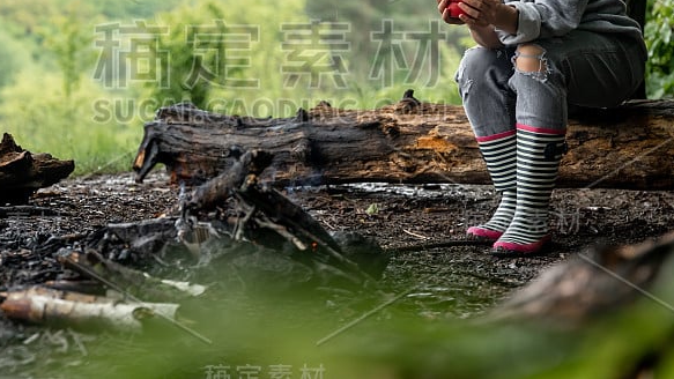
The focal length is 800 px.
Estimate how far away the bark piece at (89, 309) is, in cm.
169.7
